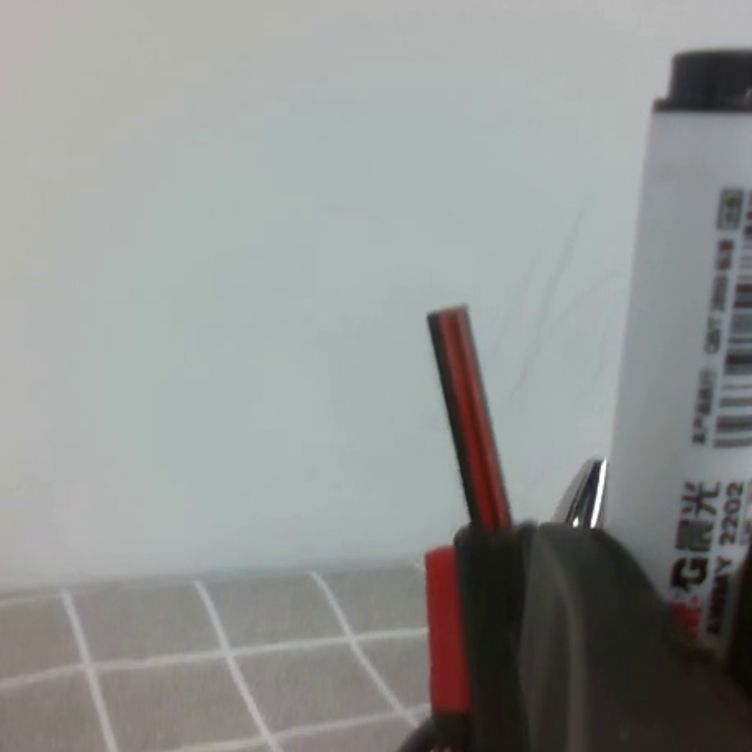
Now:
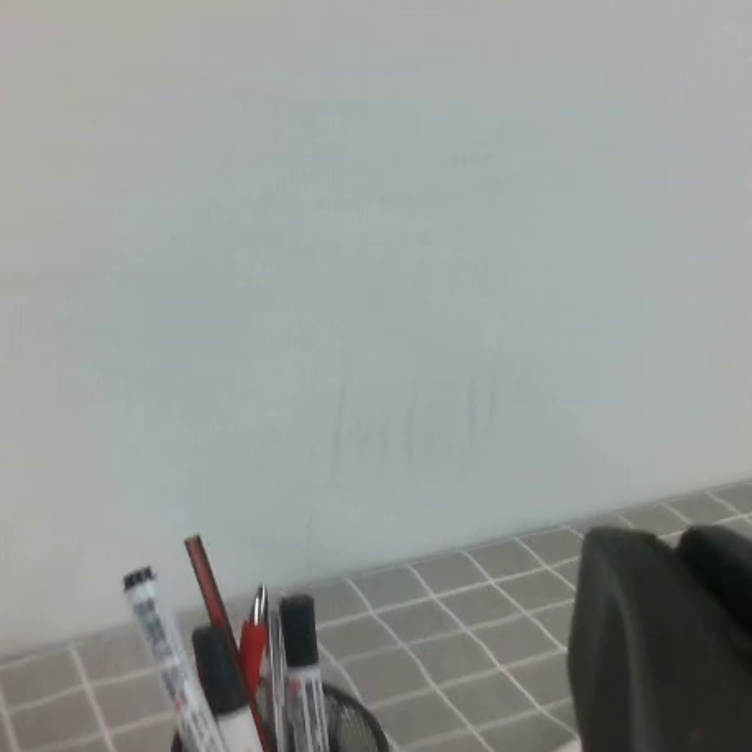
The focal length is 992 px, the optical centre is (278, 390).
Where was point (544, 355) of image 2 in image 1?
out of view
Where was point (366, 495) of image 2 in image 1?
[562, 427]
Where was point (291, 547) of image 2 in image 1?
[433, 493]
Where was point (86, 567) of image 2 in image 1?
[110, 464]
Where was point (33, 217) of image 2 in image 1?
out of view
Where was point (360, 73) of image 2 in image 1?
out of view
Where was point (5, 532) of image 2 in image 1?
out of view
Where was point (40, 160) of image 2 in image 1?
out of view
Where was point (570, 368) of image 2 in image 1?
out of view
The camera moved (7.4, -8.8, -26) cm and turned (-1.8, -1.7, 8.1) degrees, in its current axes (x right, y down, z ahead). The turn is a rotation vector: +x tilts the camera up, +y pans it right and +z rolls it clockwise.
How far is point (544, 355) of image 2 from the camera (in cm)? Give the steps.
Same point in image 1: out of view, so can't triangulate
Depth by eye ≈ 69.1 cm
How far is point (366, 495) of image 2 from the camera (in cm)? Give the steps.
Same point in image 1: (562, 427)
Lens distortion: small
Corrected for the turn = (562, 427) rotated by (1.8, 1.7, -8.1) degrees = (594, 353)
Disparity in x = 594 - 366 = 228 px
Pixels from centre = 594 - 278 = 316 px
Depth = (focal length · move right - pixels from centre · move ahead) / disparity = (992 · 7.4 - 316 · (-26)) / 228 = (7340.8 - (-8216)) / 228 = 15556.8 / 228 = 68.2 cm
